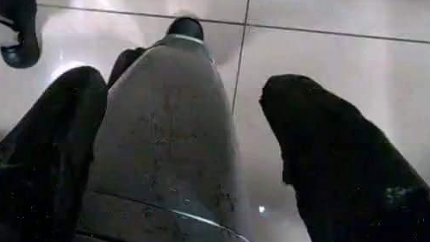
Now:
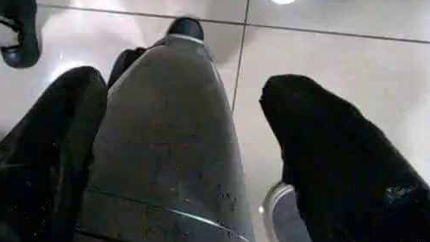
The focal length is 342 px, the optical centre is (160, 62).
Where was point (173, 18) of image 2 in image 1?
[173, 18]
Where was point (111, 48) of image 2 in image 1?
[112, 48]
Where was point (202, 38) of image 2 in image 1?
[201, 38]
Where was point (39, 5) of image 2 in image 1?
[39, 5]
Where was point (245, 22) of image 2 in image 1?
[245, 22]
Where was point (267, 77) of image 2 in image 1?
[267, 77]
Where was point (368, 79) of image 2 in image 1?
[368, 79]
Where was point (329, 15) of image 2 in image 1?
[329, 15]
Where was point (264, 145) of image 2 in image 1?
[264, 146]
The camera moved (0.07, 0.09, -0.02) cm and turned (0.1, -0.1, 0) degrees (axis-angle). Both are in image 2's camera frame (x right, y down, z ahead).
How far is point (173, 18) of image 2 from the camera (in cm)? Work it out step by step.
Same point in image 1: (173, 18)
Lens distortion: small
Without the rotation = (173, 18) rotated by (-0.1, 0.1, 0) degrees = (174, 19)
Parallax in x = 174 - 173 = 1 px, too small to triangulate
Depth by eye: about 45.8 cm
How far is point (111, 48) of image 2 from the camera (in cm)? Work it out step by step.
Same point in image 1: (112, 48)
Lens distortion: small
Without the rotation = (112, 48) rotated by (-0.1, 0.1, 0) degrees = (113, 49)
Parallax in x = 113 - 111 = 2 px, too small to triangulate
Depth by eye: about 47.9 cm
